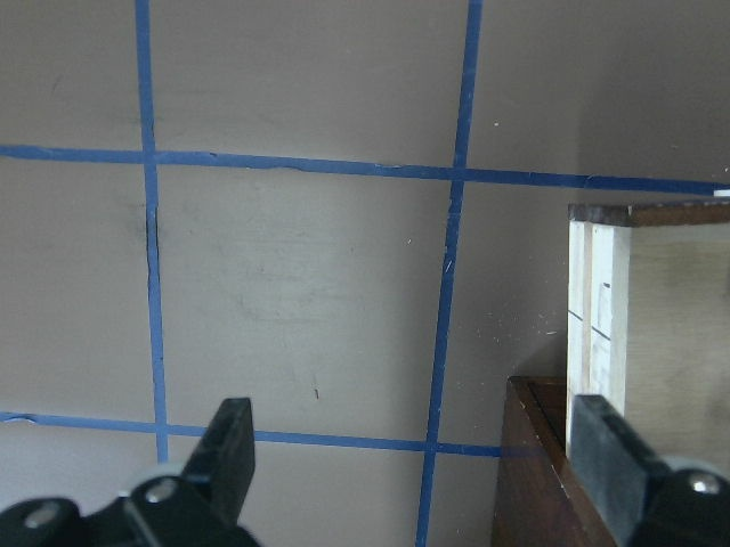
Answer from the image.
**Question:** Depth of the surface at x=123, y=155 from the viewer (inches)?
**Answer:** 16.2 in

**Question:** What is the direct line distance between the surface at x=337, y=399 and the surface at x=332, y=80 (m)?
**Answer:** 0.259 m

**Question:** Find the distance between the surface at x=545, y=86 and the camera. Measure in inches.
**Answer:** 15.3 in

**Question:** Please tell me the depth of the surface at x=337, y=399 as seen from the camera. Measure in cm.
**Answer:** 45.7 cm

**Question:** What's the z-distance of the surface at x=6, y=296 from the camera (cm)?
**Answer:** 44.3 cm

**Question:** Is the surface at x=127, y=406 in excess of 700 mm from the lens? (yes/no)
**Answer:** no

